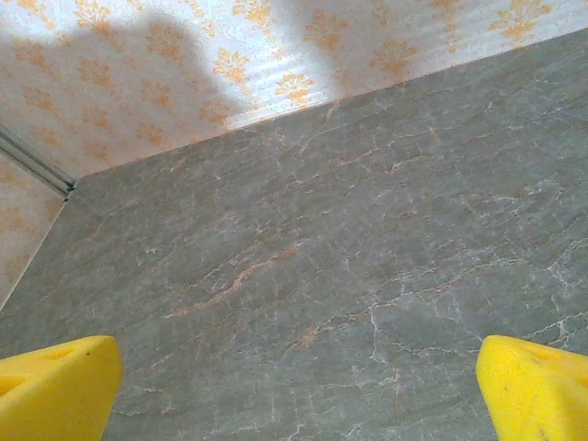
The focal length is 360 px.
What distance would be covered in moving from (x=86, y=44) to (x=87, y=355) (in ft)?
1.884

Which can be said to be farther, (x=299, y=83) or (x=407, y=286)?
(x=299, y=83)

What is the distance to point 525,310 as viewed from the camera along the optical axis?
269 millimetres

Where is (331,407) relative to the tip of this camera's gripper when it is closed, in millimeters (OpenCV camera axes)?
(27, 117, 193)

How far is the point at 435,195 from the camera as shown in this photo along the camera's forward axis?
361 millimetres

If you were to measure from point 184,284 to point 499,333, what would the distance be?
13.15 inches

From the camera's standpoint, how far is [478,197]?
34.1cm

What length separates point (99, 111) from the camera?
0.610 m

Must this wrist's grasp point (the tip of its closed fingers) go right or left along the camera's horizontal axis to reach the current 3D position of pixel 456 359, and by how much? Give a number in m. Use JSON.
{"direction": "right", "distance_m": 0.120}

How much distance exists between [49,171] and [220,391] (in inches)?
25.80

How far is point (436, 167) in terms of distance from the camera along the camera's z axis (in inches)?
14.96

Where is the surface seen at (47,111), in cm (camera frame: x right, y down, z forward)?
(-44.1, -18.6, 62.5)

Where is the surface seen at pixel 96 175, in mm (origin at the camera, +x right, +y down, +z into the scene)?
(-400, -85, 711)

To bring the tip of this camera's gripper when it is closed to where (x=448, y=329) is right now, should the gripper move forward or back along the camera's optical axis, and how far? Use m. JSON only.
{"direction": "forward", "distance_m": 0.191}

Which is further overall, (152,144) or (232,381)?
(152,144)

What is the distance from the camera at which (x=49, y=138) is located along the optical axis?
0.680 meters

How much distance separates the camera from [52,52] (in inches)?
20.77

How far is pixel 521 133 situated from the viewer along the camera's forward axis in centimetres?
36.1

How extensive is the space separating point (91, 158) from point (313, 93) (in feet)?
1.567

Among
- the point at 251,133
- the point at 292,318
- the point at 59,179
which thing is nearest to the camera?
the point at 292,318

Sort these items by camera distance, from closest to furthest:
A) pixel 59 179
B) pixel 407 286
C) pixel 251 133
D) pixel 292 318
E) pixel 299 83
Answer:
pixel 407 286, pixel 292 318, pixel 299 83, pixel 251 133, pixel 59 179

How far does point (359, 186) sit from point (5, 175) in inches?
27.34

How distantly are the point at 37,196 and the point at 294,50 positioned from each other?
2.021ft

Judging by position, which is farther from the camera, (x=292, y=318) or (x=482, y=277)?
(x=292, y=318)

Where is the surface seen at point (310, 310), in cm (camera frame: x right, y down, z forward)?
(1.2, 8.9, 34.5)

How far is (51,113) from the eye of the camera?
24.65 inches

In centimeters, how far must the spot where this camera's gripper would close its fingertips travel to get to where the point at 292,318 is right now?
26.1
